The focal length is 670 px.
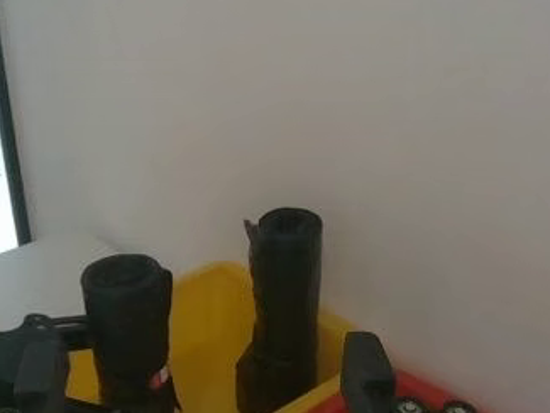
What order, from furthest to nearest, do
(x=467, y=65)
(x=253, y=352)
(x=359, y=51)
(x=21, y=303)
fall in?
(x=21, y=303)
(x=253, y=352)
(x=359, y=51)
(x=467, y=65)

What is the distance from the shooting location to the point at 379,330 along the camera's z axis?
18.60 inches

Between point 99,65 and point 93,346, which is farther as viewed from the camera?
point 99,65

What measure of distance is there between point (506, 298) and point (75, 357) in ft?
0.929

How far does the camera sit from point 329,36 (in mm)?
432

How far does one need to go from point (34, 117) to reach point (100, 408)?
1.776ft

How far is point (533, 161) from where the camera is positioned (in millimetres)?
359

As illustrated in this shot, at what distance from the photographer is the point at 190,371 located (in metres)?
0.533

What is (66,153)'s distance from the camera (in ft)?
2.543

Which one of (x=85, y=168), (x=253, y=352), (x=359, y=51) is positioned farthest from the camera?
(x=85, y=168)

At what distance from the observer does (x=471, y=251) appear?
402mm

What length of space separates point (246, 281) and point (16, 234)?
54.9cm

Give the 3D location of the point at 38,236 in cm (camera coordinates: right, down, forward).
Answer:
(-34.2, 4.3, 92.4)

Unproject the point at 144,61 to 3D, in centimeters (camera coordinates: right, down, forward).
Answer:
(-11.8, -13.0, 59.4)

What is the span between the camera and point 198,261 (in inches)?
24.46

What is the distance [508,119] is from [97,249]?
48.1 cm

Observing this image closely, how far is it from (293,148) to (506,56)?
0.170 meters

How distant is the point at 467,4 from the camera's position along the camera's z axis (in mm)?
361

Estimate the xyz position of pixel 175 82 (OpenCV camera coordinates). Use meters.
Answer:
(-0.086, -0.106, 0.570)

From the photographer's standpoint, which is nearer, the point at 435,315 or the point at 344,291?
the point at 435,315

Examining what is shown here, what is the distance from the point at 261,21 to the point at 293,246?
16.6 cm

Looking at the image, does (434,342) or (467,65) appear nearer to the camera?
(467,65)

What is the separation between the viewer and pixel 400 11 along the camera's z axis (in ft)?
1.284
